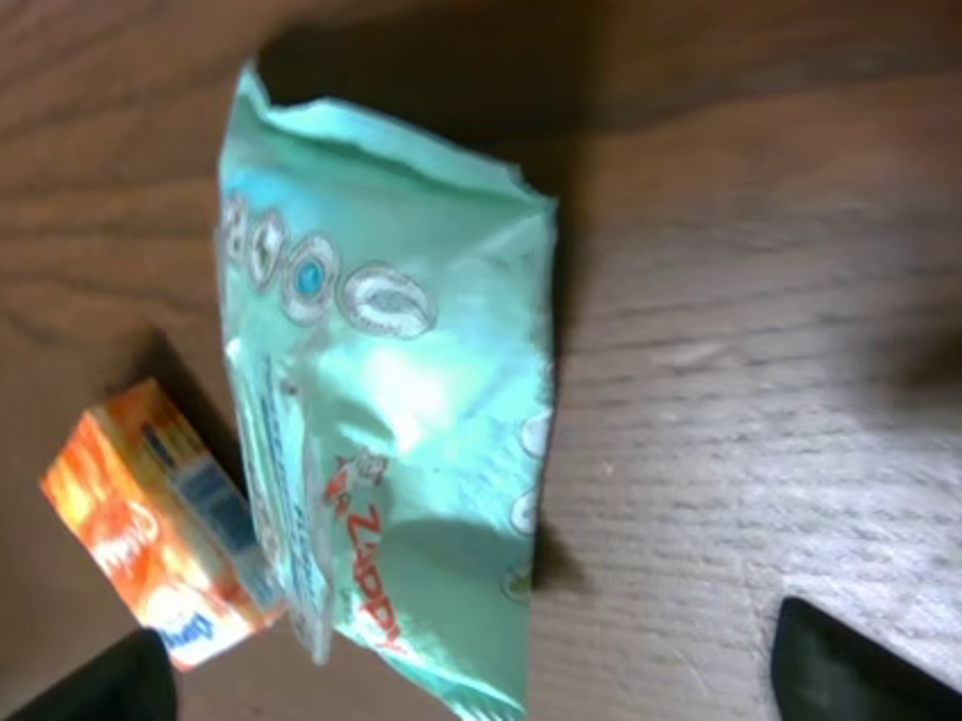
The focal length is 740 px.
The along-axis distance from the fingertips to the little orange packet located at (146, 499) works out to 9 centimetres.
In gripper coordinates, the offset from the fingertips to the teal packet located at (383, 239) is 1 centimetre to the left, 5 centimetres up and 4 centimetres forward.
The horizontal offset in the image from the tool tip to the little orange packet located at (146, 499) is 8 centimetres to the left.
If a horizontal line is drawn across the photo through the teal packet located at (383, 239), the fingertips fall below it.
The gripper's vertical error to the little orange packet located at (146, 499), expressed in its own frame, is 3 centimetres down.
